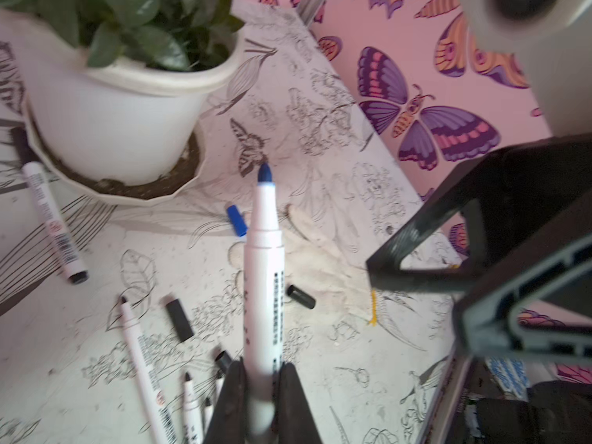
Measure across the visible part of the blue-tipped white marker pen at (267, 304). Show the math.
Physical size ≈ 1.2 cm
Opposite edges: (244, 304), (282, 304)
Size in the image = 282 − 244 = 38 px
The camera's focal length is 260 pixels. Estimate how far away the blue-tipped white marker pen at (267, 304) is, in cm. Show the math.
Depth = focal length × physical size ÷ size in the image = 260 × 1.2 ÷ 38 = 8.2 cm
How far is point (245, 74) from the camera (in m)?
0.43
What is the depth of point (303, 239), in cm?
34.8
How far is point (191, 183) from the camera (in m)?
0.30
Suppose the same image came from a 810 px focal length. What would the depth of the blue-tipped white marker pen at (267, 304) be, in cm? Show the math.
Depth = focal length × physical size ÷ size in the image = 810 × 1.2 ÷ 38 = 25.6 cm
